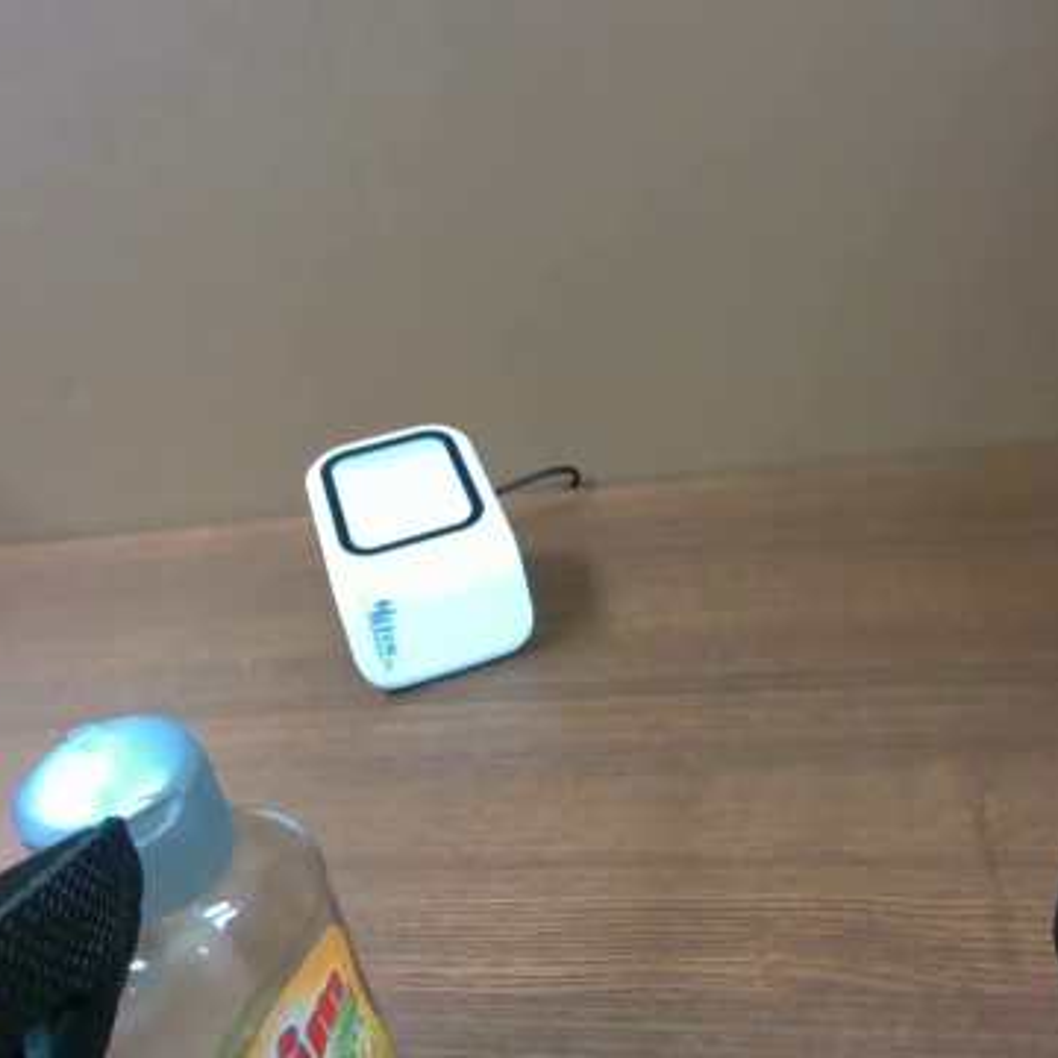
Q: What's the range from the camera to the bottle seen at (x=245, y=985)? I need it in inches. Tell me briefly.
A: Depth: 7 in.
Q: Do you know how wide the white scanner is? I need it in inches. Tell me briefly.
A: 4 in wide.
